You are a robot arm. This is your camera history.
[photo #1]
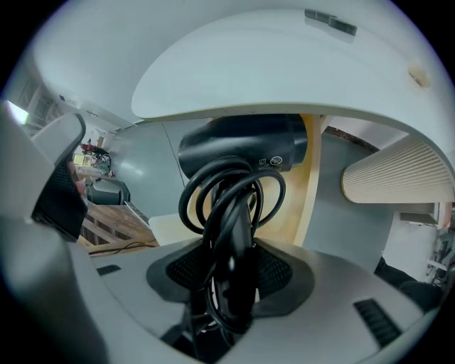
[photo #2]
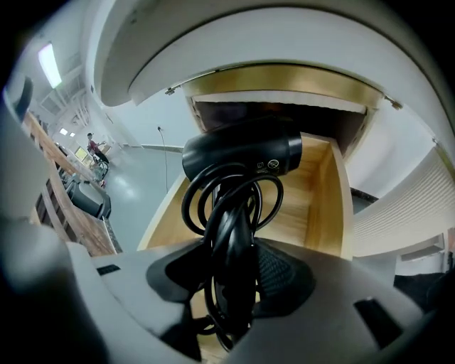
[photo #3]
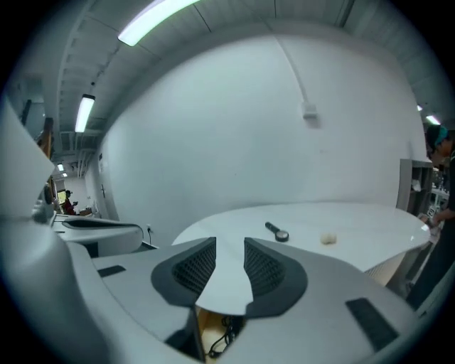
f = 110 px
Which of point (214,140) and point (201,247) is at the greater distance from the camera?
Point (214,140).
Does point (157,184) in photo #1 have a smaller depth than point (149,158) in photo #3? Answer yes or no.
No.
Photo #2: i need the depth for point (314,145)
14.7 cm.
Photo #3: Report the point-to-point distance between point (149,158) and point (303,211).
142.0 cm.
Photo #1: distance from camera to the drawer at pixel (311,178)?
14.1 cm.
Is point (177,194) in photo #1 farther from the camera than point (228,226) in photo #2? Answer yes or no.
Yes.
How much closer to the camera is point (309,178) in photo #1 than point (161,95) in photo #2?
56.4 cm.
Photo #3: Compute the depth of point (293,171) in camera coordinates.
59.5 cm.
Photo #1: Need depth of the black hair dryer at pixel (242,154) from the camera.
10.2 cm.
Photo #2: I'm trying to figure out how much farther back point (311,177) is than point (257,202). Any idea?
7.9 cm.
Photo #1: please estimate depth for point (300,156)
10.1 cm.
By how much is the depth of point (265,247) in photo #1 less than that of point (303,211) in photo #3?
41.0 cm.
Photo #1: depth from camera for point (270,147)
9.8 cm.
